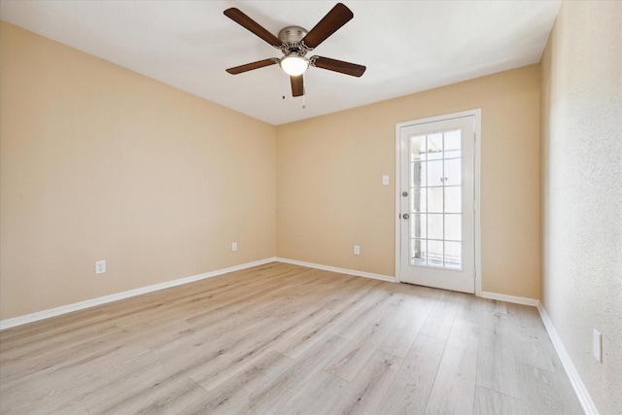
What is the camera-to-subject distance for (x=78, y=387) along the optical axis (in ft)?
4.56

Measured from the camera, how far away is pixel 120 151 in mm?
2668

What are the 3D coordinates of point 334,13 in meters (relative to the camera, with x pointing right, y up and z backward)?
(0.15, 1.19, -1.53)

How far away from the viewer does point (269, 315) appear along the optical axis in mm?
2307

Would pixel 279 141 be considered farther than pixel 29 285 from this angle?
Yes

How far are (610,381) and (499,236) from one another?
1.87m

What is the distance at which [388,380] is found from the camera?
1.45m

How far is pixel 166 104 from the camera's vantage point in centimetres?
304

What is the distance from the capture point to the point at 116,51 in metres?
2.38

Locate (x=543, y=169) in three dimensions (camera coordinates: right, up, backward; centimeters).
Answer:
(217, 35, -232)

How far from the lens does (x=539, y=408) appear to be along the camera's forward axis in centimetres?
124

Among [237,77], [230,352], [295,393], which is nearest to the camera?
[295,393]

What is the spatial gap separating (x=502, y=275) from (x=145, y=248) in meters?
3.96

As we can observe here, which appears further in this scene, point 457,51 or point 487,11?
point 457,51

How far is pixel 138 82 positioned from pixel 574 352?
4.33 metres

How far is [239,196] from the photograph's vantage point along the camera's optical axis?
395 cm

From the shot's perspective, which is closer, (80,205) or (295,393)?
(295,393)

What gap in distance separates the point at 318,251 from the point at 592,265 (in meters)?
3.12

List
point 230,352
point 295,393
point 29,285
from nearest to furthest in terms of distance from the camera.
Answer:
point 295,393, point 230,352, point 29,285

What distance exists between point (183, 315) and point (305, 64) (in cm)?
247

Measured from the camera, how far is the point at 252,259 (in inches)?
163

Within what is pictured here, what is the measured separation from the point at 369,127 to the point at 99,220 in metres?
3.39

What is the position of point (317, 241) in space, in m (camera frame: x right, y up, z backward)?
(0.10, -0.55, -4.07)
